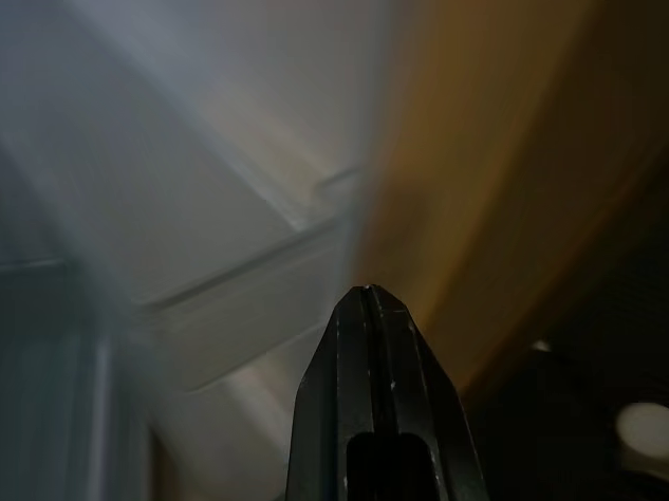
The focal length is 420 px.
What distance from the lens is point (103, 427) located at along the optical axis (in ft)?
1.527

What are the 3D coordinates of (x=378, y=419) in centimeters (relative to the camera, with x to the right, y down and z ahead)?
(0.7, 2.8, 7.0)

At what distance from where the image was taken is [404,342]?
7.9cm

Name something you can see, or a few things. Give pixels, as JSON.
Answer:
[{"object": "clear door bin", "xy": [239, 314]}]

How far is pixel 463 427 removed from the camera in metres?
0.068

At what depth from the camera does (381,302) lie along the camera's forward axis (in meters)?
0.085

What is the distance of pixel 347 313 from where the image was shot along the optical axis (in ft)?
0.278

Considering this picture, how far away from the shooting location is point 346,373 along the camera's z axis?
0.075m

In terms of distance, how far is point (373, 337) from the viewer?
0.082 meters

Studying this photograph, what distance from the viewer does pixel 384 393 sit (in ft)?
0.237

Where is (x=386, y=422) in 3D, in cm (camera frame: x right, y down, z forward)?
(0.8, 2.8, 6.9)
